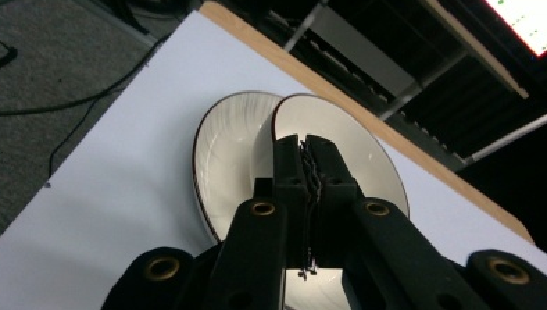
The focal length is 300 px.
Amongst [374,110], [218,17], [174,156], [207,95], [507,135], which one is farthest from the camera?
[507,135]

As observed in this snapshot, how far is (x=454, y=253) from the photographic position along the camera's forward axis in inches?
14.33

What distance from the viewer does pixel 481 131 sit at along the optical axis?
241.3 cm

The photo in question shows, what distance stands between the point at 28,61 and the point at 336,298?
42.06 inches

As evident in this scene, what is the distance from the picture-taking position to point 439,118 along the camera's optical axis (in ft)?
7.878

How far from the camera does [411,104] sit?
236.0 cm

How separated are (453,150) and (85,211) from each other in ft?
9.622

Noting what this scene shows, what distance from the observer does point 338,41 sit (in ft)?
5.554

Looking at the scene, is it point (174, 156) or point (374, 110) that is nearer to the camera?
point (174, 156)

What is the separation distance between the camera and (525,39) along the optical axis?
1.534 meters

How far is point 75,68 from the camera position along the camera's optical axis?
0.945 metres

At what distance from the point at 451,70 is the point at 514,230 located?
1.872 metres

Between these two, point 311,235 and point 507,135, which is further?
point 507,135

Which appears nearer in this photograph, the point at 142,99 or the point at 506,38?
the point at 142,99

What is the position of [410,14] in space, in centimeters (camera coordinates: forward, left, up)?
(170.6, -78.2, 80.3)

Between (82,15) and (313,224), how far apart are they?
1327 millimetres

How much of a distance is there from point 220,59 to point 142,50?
1021mm

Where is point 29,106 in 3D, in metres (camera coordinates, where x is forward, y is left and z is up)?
(0.802, 0.655, 0.131)

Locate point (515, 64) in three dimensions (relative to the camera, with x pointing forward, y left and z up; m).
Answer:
(1.092, -0.887, 0.331)

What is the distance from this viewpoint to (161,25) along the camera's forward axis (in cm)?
130.5

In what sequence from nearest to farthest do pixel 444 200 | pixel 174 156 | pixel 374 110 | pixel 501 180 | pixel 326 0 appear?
pixel 174 156, pixel 444 200, pixel 501 180, pixel 326 0, pixel 374 110

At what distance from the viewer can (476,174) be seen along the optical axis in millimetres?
1467

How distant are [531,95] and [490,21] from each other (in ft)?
1.825
